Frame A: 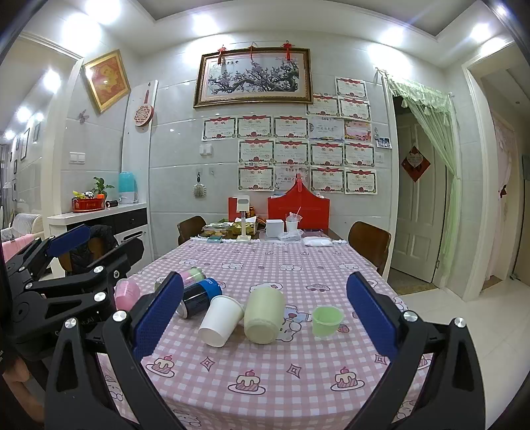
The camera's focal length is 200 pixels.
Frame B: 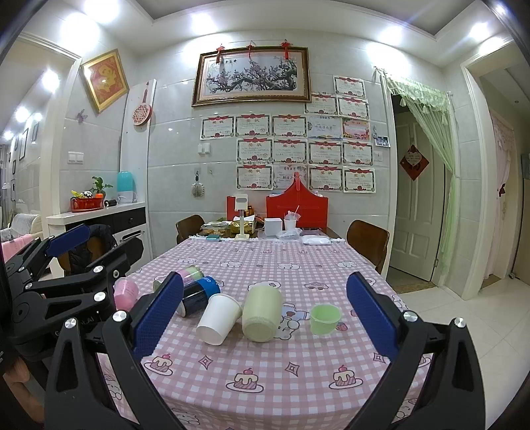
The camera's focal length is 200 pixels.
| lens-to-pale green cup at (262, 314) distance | 0.32 m |
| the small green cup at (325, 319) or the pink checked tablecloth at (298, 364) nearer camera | the pink checked tablecloth |
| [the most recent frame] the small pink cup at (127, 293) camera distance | 0.37 m |
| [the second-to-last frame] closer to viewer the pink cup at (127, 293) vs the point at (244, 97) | the pink cup at (127, 293) |
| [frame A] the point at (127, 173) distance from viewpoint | 1.47 m |
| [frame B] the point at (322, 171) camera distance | 1.48 m |
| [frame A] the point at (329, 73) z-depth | 1.35 m |
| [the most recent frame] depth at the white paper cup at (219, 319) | 0.33 m |
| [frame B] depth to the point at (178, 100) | 1.48 m |
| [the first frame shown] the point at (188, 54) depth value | 1.41 m |
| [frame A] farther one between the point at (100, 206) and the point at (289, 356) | the point at (100, 206) |
